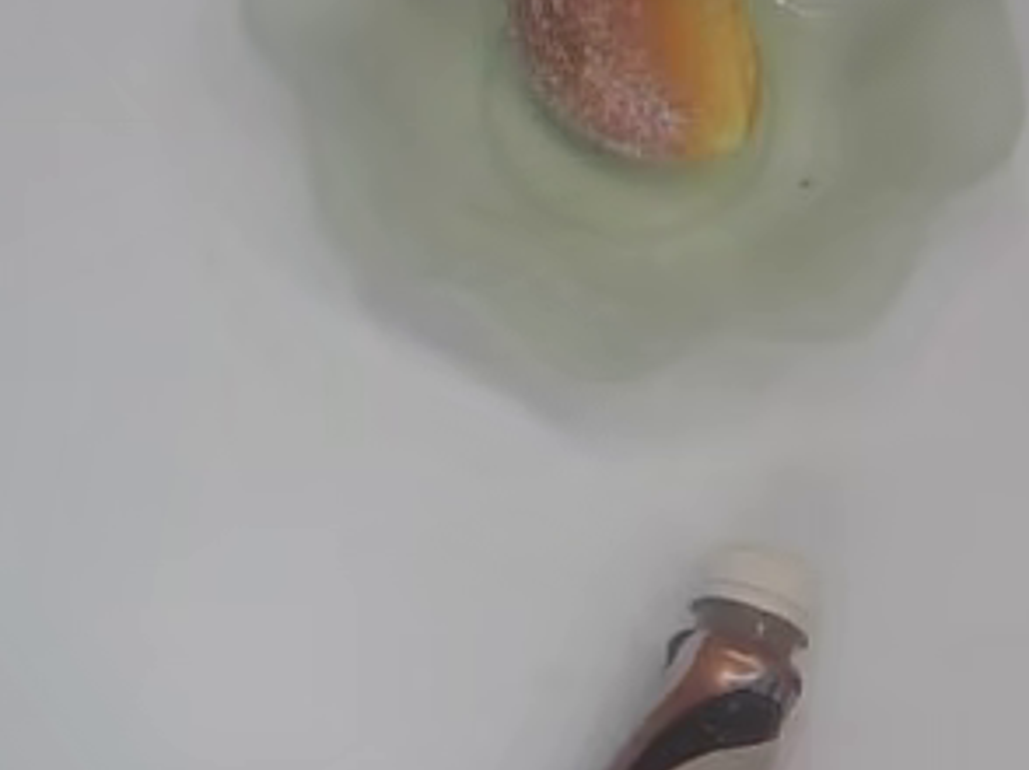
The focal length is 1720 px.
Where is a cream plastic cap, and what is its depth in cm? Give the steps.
Position in the image: (764, 579)
Endpoints: (708, 561), (814, 599)
Size in the image = sqrt((814 - 708)**2 + (599 - 561)**2) = 113 px
True size ~ 3.0 cm
Depth = focal length * true size / size in the image = 1720 * 3.0 / 113 = 45.7 cm
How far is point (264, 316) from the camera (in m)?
0.51
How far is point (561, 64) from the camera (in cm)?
49.3
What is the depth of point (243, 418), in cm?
49.8
